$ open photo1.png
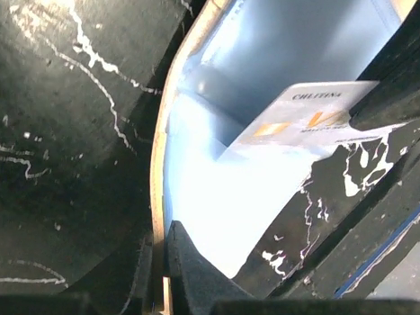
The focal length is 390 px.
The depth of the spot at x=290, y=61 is 6 in.
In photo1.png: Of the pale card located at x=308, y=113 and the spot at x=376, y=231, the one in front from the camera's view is the pale card located at x=308, y=113.
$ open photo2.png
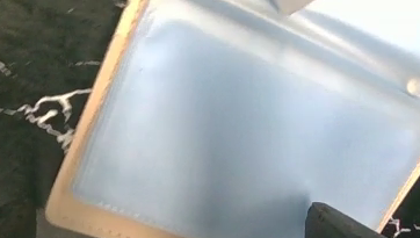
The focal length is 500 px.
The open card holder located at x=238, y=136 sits 6 in from the camera.
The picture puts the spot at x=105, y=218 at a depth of 6 in.
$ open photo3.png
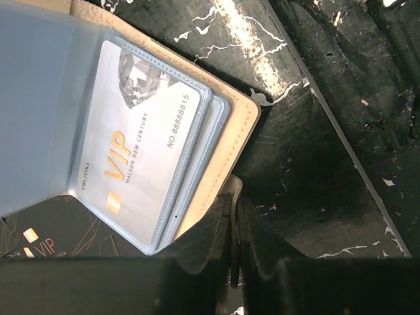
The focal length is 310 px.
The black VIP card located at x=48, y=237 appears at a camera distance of 9 in.
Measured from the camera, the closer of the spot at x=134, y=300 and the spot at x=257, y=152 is the spot at x=134, y=300.
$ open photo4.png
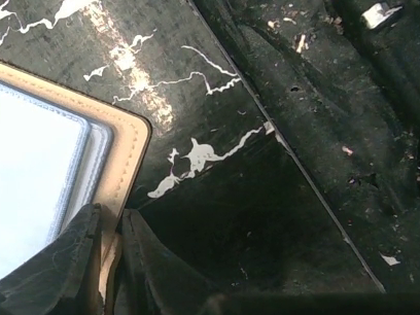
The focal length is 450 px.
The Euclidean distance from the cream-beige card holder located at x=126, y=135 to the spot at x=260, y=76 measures 2 in.
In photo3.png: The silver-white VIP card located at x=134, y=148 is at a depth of 6 in.
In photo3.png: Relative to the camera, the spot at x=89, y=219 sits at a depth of 8 in.
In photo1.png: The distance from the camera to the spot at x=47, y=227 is 5 in.
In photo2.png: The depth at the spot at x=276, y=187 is 6 in.
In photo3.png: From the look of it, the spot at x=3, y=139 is 5 in from the camera.
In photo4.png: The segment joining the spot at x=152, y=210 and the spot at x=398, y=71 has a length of 3 in.
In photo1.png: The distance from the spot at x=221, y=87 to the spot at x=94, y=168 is 2 in.
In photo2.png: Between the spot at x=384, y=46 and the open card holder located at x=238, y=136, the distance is 2 in.
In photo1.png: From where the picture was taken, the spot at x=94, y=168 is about 5 in away.
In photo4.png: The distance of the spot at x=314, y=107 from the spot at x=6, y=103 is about 4 in.
